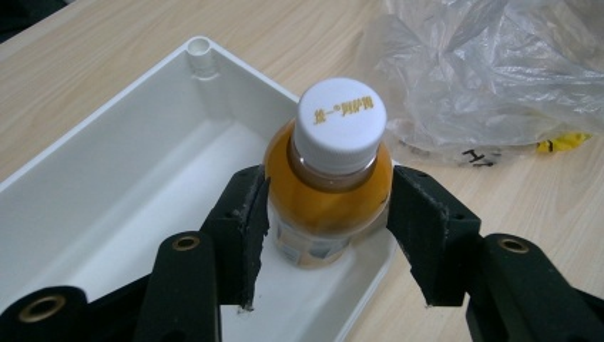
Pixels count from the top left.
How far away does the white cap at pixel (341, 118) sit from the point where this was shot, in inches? approx. 3.8 in
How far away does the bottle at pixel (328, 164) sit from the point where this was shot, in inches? approx. 4.0 in
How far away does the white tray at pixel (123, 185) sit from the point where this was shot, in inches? approx. 9.8 in
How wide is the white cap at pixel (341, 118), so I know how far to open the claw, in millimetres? approx. 26 mm
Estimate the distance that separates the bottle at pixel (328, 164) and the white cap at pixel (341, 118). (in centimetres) approx. 1.5 cm
